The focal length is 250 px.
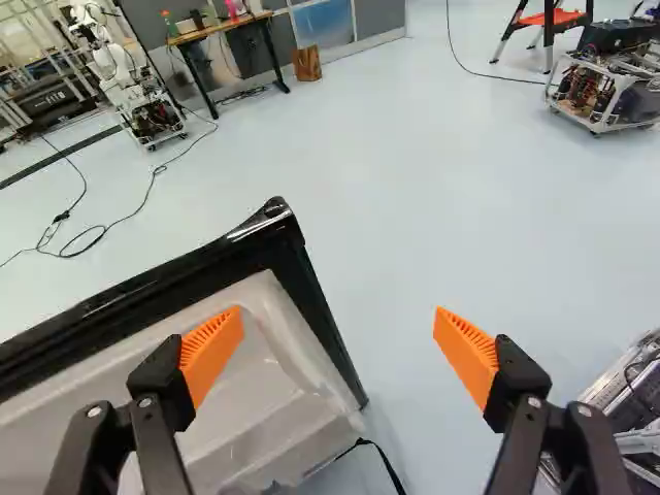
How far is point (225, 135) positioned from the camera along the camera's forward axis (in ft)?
7.88

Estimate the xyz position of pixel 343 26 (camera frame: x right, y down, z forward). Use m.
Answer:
(0.046, -3.046, 3.173)

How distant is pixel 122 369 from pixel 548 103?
2.48m

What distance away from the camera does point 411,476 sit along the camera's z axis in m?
0.66

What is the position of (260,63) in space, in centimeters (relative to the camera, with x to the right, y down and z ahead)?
(-100.8, -245.8, 306.2)

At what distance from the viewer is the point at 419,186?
4.774 ft

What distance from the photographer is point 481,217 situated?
48.44 inches

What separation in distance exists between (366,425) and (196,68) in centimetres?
385.6

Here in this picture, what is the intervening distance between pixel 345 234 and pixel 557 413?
121.4 cm

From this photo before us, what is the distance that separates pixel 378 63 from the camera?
10.041 ft

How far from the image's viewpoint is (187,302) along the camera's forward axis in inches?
7.31

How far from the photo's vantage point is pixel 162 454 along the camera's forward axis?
0.273 feet

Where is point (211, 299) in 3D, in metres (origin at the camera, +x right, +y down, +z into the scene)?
(-0.101, 0.032, 0.192)

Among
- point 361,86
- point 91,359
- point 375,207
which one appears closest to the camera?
point 91,359

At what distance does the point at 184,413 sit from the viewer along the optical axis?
0.376 ft

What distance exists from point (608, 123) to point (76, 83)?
21.317ft

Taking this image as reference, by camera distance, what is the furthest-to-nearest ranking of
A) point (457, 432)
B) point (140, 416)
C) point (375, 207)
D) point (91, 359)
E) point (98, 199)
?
point (98, 199)
point (375, 207)
point (457, 432)
point (91, 359)
point (140, 416)

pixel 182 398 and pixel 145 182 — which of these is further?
pixel 145 182

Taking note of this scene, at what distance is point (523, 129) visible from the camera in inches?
65.50

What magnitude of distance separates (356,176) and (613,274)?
132.3 centimetres

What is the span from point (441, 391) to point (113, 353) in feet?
2.81

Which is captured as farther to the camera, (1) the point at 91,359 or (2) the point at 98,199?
(2) the point at 98,199

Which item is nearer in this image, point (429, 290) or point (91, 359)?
point (91, 359)
